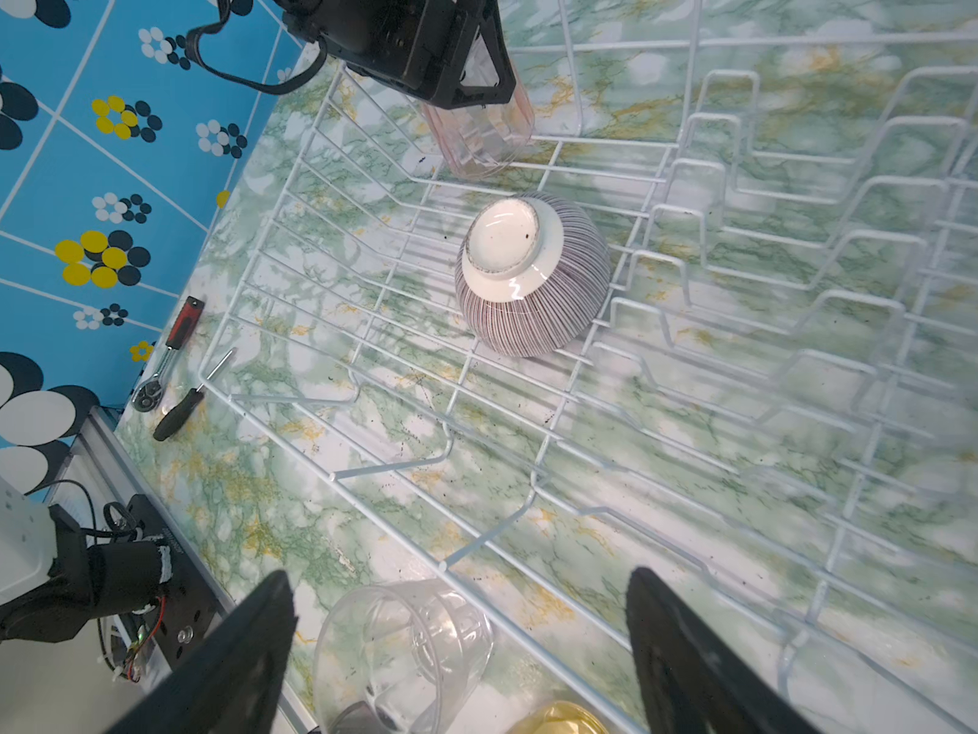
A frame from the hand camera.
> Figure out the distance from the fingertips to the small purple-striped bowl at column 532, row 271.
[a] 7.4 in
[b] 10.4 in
a
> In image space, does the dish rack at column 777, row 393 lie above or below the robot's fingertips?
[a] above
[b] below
a
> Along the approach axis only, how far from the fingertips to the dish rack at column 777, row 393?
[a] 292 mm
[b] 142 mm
b
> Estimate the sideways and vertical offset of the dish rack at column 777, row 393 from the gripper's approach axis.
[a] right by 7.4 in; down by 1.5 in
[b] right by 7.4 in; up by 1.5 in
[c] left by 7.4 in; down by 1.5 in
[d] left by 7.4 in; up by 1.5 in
a
